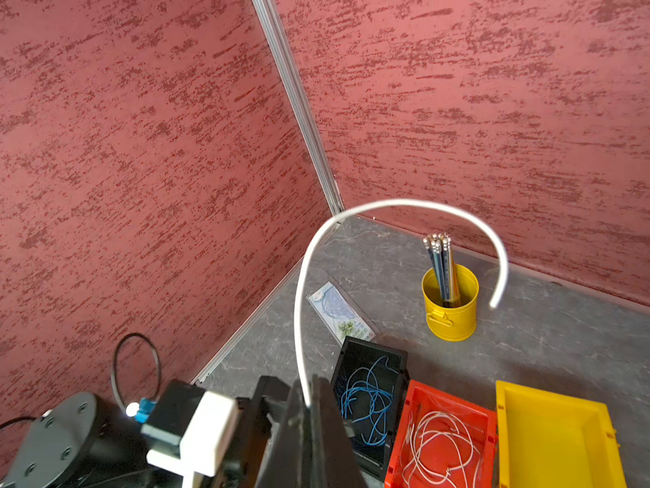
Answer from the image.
The range from the camera to the point at (112, 120) is 18.1 inches.
The z-distance from the camera to the point at (164, 141) is 20.8 inches.
From the viewpoint of this photo, the point at (608, 359) is 18.9 inches away.
Given the point at (190, 364) and the point at (189, 16), the farther one from the lens is the point at (190, 364).
The depth of the point at (260, 171) exceeds that of the point at (323, 29) by 6.3 inches.
The estimated distance from the point at (112, 120) to the point at (190, 364) is 22.6 inches.
The segment joining the point at (323, 29) and the point at (189, 16) has a length of 10.2 inches.
